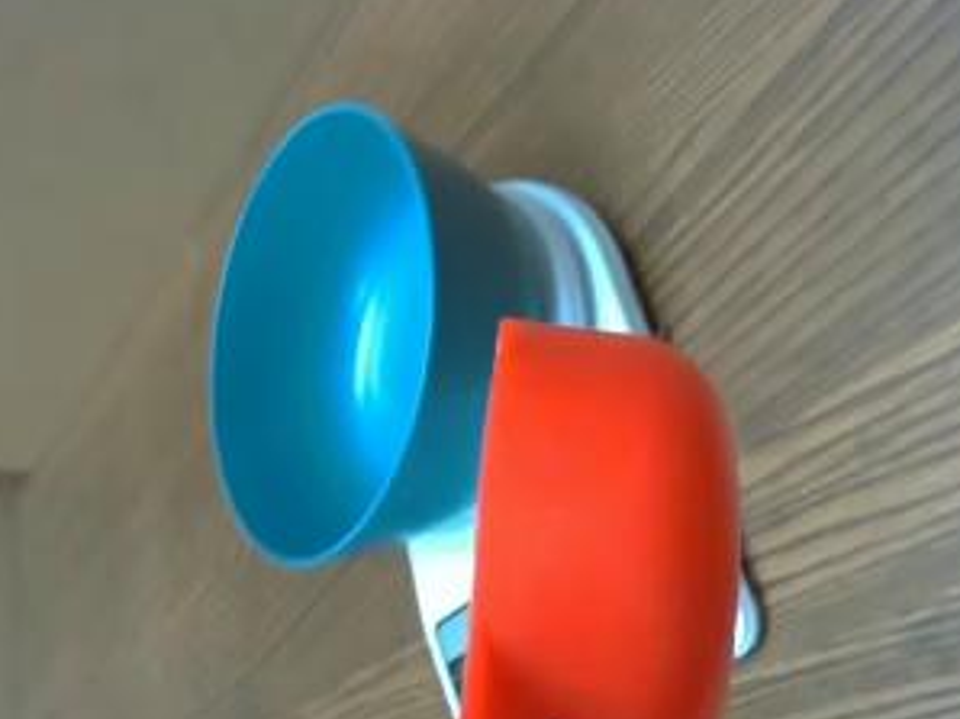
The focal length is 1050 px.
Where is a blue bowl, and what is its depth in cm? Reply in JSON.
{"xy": [381, 259], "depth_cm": 44.1}
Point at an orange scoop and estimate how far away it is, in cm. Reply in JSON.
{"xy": [610, 530], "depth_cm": 10.7}
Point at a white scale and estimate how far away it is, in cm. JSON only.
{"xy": [597, 304], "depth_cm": 37.4}
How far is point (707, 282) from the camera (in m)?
0.37
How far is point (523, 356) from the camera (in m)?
0.12
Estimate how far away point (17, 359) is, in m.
0.84
